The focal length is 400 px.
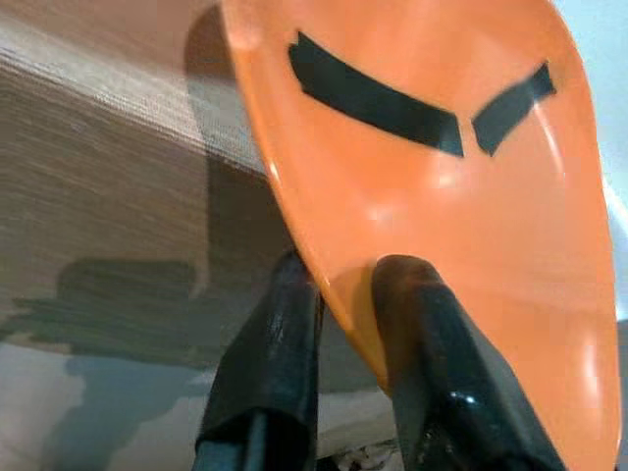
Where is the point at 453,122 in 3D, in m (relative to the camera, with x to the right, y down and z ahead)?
(0.055, -0.046, 0.161)

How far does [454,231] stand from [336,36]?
77mm

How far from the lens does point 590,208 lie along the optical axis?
0.681 feet

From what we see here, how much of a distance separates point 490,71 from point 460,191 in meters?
0.065

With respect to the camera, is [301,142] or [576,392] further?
[576,392]

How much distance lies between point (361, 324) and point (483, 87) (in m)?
0.137

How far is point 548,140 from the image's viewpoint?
0.207 m

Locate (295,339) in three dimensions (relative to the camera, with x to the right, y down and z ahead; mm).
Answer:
(-4, 17, 65)

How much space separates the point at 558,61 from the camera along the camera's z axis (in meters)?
0.202

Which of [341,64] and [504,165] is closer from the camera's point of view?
[341,64]

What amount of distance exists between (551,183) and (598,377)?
93mm

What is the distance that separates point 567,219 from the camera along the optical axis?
0.197 meters

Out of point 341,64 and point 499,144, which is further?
point 499,144

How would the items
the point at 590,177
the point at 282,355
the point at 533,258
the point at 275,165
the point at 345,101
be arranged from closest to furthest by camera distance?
the point at 282,355 < the point at 275,165 < the point at 345,101 < the point at 533,258 < the point at 590,177

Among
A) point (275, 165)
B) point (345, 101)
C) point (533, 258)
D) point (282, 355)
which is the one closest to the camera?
point (282, 355)

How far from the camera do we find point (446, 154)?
15.6 cm

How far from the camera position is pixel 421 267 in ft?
0.287

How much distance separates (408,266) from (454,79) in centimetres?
10.9

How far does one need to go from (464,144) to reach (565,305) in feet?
0.278

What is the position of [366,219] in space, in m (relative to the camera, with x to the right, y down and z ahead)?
(0.014, -0.005, 0.112)

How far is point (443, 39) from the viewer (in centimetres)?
15.7

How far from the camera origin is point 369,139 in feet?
0.427

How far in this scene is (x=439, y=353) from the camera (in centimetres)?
6.3
